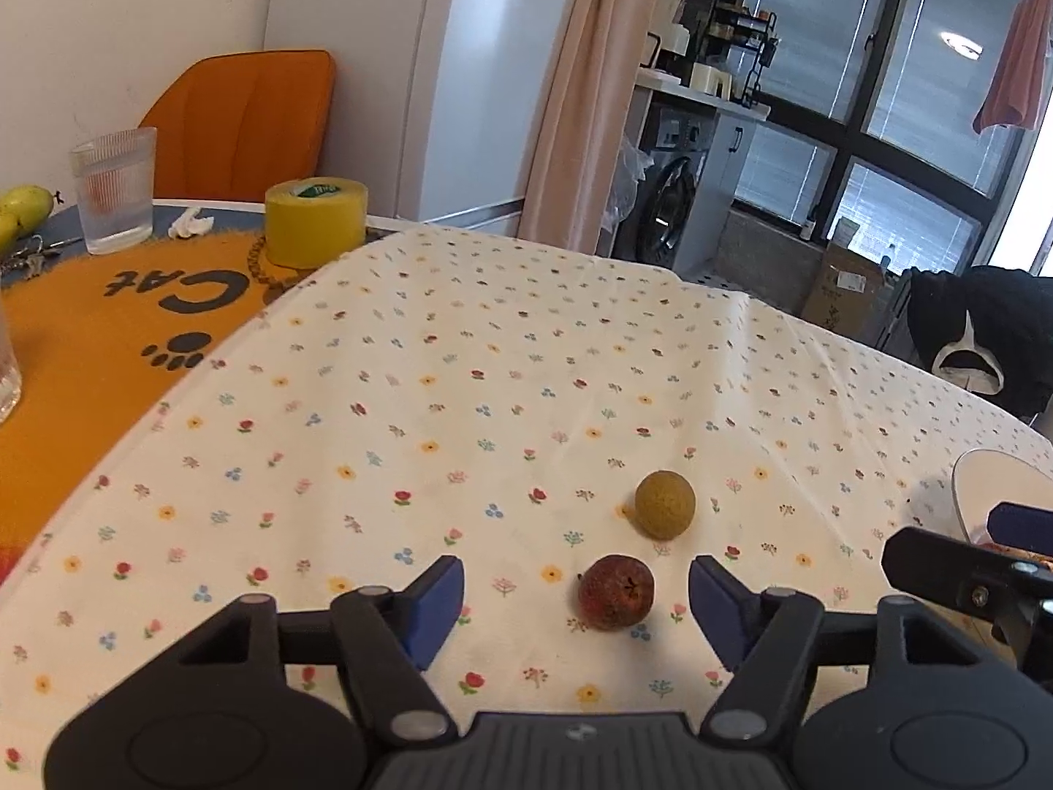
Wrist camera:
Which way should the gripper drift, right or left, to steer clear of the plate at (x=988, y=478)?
left
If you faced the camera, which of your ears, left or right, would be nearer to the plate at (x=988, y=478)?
left
